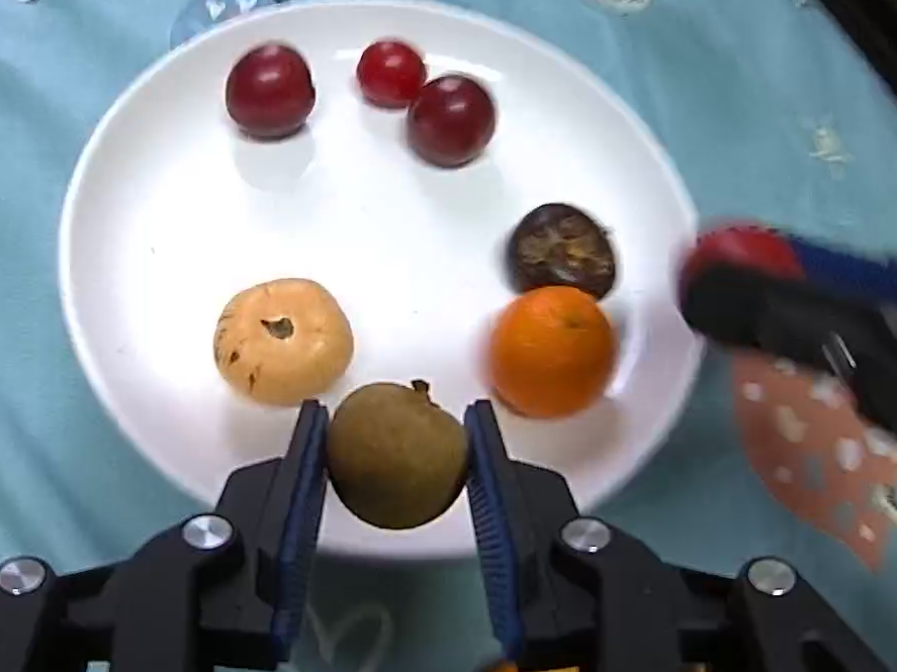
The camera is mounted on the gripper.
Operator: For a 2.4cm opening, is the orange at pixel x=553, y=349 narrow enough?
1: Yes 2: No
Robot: 2
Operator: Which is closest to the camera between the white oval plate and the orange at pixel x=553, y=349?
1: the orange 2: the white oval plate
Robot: 1
